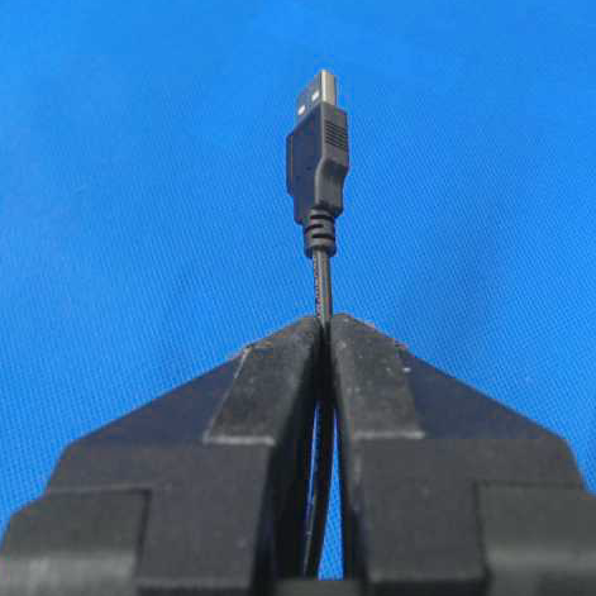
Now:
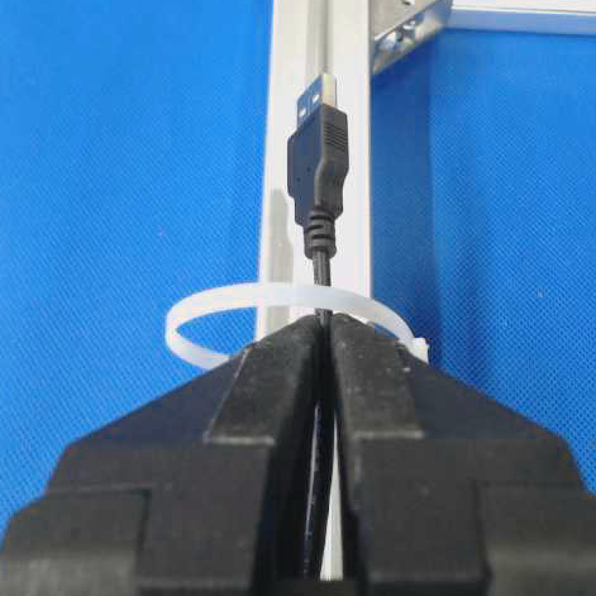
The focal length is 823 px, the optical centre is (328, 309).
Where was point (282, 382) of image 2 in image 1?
on the gripper
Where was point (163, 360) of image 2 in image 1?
hidden
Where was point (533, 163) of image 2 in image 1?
out of view
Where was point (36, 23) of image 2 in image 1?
[430, 92]
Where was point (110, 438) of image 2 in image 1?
on the gripper
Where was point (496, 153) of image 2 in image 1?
out of view
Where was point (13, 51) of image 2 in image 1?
[404, 117]
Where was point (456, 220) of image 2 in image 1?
out of view
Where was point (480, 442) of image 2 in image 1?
on the gripper
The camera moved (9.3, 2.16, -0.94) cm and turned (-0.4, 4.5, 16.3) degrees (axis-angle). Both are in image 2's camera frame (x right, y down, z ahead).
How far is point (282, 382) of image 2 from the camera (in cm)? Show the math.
In image 1: it moves with the camera, so can't triangulate
Depth ≈ 10.8 cm
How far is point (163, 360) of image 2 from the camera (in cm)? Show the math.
In image 1: hidden, so can't triangulate
Depth ≈ 23.1 cm
